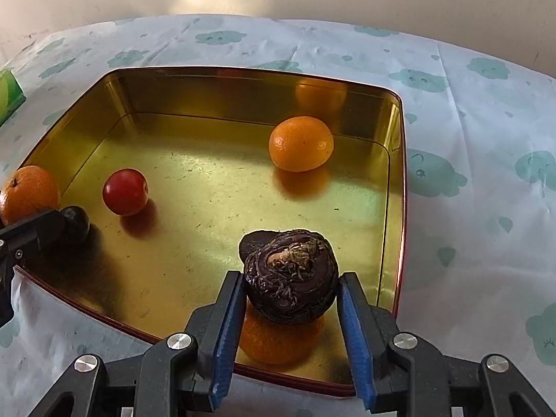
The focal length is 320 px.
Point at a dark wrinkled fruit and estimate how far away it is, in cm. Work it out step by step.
Location: (290, 274)
Endpoints: (246, 283), (338, 271)
Apparent size = sqrt((338 - 246)^2 + (283 - 271)^2) = 93 px
True size: about 3.4 cm
Distance = focal length * true size / apparent size = 320 * 3.4 / 93 = 11.7 cm
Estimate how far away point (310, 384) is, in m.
0.092
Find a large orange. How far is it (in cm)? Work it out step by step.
Location: (299, 141)
Endpoints: (269, 144), (333, 144)
Apparent size = 333 - 269 = 64 px
True size: about 4.0 cm
Distance = focal length * true size / apparent size = 320 * 4.0 / 64 = 20.0 cm
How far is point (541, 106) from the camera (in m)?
0.275
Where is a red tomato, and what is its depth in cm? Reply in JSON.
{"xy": [124, 190], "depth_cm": 17.6}
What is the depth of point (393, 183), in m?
0.180
